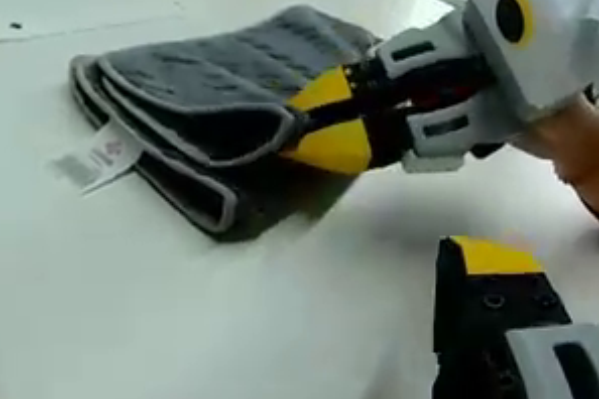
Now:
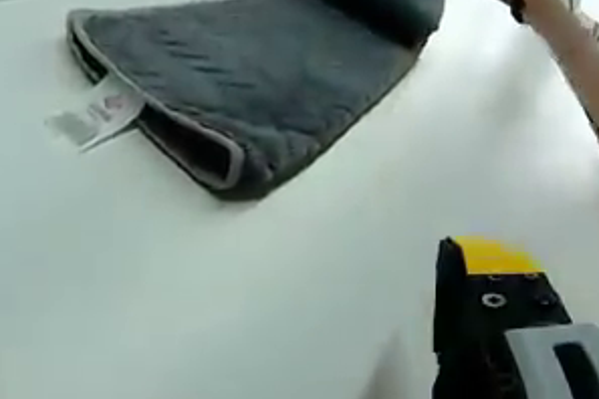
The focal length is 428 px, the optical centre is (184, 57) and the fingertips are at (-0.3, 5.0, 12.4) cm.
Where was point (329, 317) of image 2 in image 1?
[320, 346]
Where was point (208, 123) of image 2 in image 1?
[203, 169]
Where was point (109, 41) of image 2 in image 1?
[111, 85]
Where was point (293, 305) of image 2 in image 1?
[283, 336]
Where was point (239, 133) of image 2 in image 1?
[232, 178]
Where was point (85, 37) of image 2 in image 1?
[88, 83]
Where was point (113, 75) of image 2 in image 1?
[114, 122]
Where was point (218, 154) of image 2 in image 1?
[212, 198]
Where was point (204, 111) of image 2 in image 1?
[200, 156]
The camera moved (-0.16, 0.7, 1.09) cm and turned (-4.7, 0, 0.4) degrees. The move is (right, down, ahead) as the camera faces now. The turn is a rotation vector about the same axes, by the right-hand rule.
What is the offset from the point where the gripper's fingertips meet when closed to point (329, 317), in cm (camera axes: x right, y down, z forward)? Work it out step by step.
Match in image 1: (320, 346)
Lens distortion: too large to triangulate
Depth ≈ 13.3 cm
Right of the camera ≈ 5.5 cm
Down from the camera ≈ 9.8 cm
From the fingertips = (right, down, depth) − fingertips = (5.5, 9.8, 13.3) − (-0.3, 5.0, 12.4) = (5.8, 4.8, 0.9) cm
Between the fingers? no
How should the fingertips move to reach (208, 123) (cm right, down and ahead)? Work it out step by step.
Match in image 1: (203, 169)
Lens distortion: small
With the camera's turn undone = (203, 169) rotated by (4.7, 0, -0.4) degrees = (203, 132)
Parallax in y = 132 − 123 = 9 px, too small to triangulate
Depth ≈ 20.4 cm
Right of the camera = (x − centre x) × depth ÷ focal length = (208 − 184) × 20.4 ÷ 428 = 1.1 cm
Down from the camera = (y − centre y) × depth ÷ focal length = (123 − 57) × 20.4 ÷ 428 = 3.1 cm
From the fingertips = (right, down, depth) − fingertips = (1.1, 3.1, 20.4) − (-0.3, 5.0, 12.4) = (1.4, -1.9, 8.0) cm
Between the fingers? no
